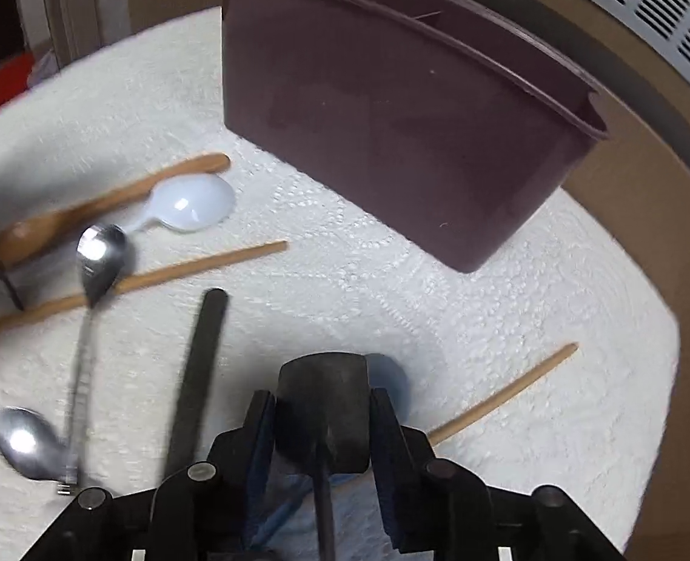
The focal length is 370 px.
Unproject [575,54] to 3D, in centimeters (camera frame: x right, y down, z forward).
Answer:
(17.4, -17.0, 20.0)

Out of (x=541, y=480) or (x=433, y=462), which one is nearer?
(x=433, y=462)

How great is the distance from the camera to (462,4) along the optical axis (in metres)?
0.15

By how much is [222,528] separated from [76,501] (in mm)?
34

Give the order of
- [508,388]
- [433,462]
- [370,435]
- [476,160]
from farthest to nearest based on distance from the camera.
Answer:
[508,388] > [476,160] > [370,435] > [433,462]

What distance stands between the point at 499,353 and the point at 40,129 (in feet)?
1.06

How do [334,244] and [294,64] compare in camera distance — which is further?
[334,244]

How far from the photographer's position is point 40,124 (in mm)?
184

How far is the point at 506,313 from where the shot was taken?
183 mm

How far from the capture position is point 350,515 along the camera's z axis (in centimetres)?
11.9

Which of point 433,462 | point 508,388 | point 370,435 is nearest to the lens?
point 433,462

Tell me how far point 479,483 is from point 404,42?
14.0 centimetres

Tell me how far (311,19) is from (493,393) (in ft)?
0.59

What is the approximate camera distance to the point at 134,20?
0.48 meters

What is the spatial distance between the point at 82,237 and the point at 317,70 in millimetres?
128

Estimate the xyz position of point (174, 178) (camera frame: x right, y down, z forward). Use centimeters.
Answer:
(-8.4, -5.2, 16.8)

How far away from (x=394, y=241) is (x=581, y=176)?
189mm

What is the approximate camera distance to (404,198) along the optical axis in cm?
17.3

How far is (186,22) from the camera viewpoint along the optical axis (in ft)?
0.94

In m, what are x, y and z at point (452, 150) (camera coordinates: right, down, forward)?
(0.044, -0.053, 0.141)

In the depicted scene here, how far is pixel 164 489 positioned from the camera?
64mm

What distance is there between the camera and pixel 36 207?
0.500ft

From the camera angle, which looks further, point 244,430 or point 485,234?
point 485,234
